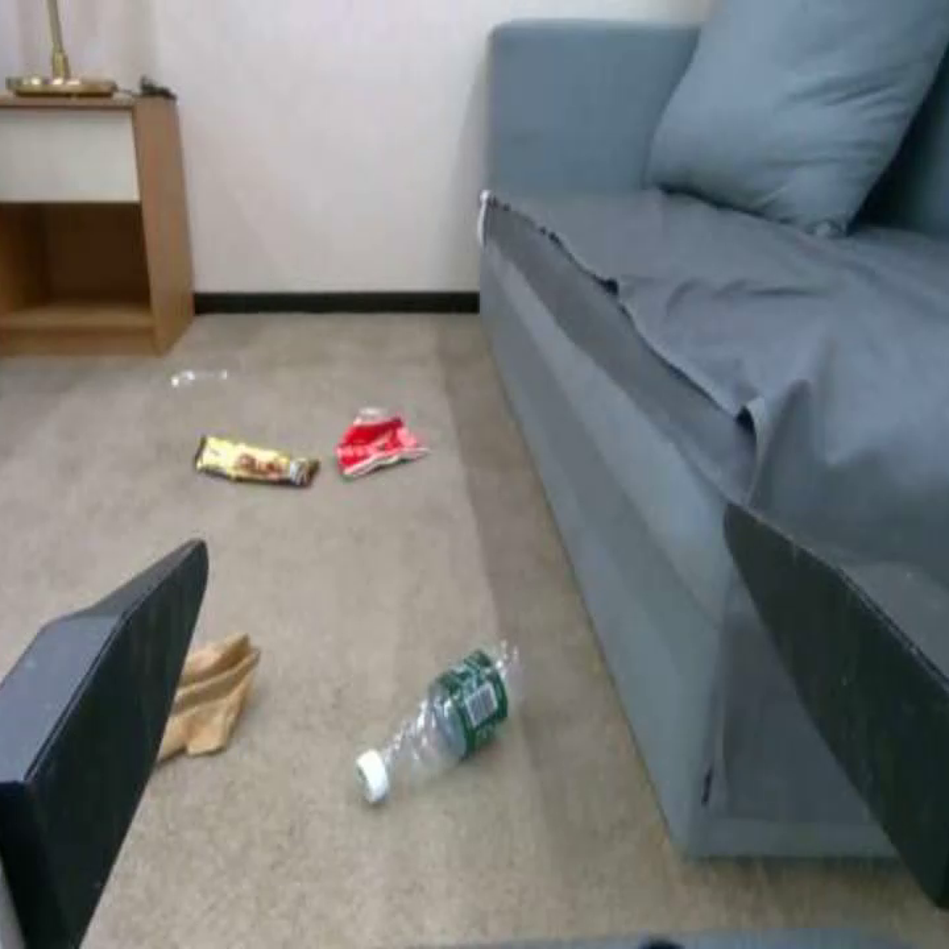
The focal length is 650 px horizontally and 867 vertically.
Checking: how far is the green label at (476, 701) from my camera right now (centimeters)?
The green label at (476, 701) lies at roughly 59.9 cm from the camera.

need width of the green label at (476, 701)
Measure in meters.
In reality, the green label at (476, 701) is 0.052 m wide.

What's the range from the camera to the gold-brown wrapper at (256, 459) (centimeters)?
The distance between the lens and the gold-brown wrapper at (256, 459) is 109.6 cm.

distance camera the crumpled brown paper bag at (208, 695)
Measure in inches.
The distance from the camera to the crumpled brown paper bag at (208, 695) is 25.0 in.

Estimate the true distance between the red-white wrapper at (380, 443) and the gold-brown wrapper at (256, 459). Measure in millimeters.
The red-white wrapper at (380, 443) and the gold-brown wrapper at (256, 459) sit about 211 mm from each other.

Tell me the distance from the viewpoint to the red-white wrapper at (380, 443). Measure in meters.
The z-distance from the camera to the red-white wrapper at (380, 443) is 1.132 m.

